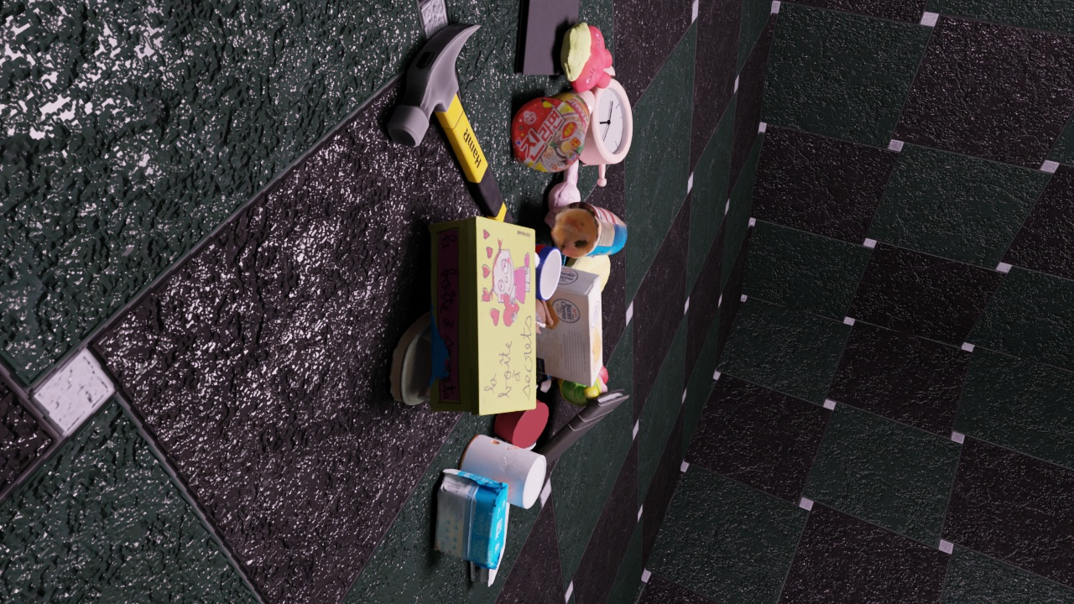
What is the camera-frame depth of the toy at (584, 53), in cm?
109.4
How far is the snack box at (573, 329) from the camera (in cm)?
125.2
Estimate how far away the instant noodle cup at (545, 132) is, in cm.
105.3
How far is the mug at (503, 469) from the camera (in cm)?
113.0
